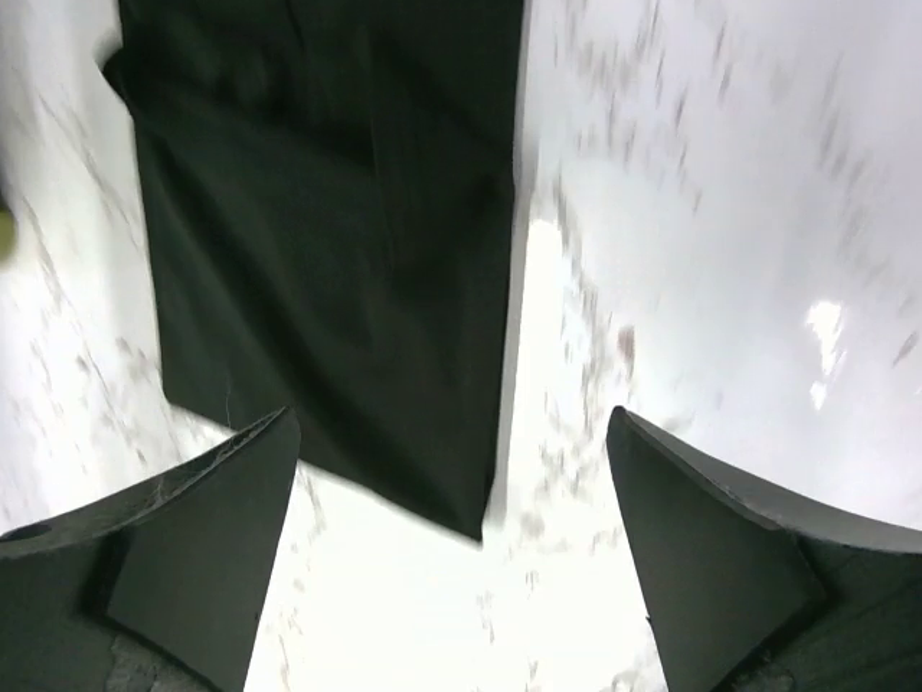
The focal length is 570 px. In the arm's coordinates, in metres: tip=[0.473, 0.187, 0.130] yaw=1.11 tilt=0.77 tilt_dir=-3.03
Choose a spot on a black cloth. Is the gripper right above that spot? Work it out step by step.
Black cloth: at (324, 140)
Going straight down, the gripper lands at: (573, 341)
Offset right in the picture ~ -0.116 m
Offset up in the picture ~ 0.088 m
Picture right, in the arm's axes = (cos(yaw), sin(yaw)) = (cos(1.11), sin(1.11)) = (0.445, 0.896)
Picture up, in the arm's axes = (-sin(yaw), cos(yaw)) = (-0.896, 0.445)
Move = offset right * picture right + offset up * picture up = -0.116 * (0.445, 0.896) + 0.088 * (-0.896, 0.445) = (-0.130, -0.065) m
New position = tip + move = (0.473, 0.187) + (-0.130, -0.065) = (0.343, 0.122) m
Distance to move = sqrt((-0.130)**2 + (-0.065)**2) = 0.145 m
Lined up (within 0.02 m)? 0.145 >= 0.02, so no
